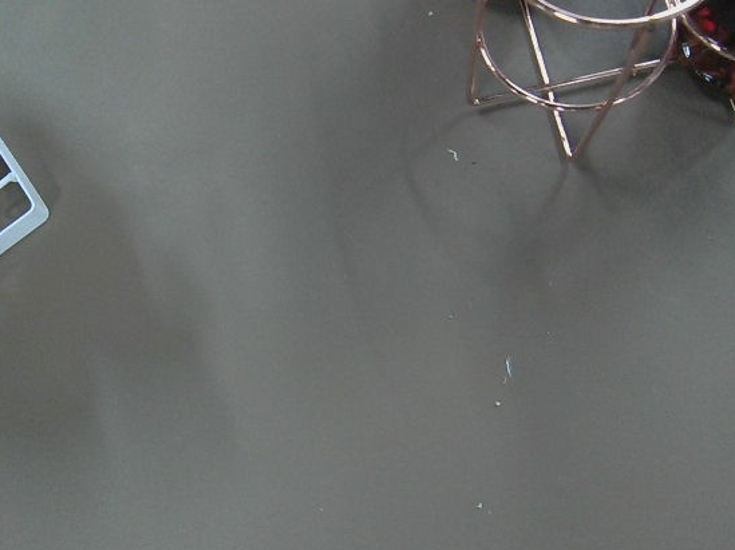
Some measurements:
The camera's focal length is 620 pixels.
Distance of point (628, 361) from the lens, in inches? 11.8 inches
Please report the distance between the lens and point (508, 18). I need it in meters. 0.353 meters
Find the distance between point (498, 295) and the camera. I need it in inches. 12.4 inches
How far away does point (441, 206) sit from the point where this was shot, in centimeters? 32.9 centimeters
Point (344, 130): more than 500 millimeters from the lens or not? no
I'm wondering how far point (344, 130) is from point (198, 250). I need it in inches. 4.1 inches
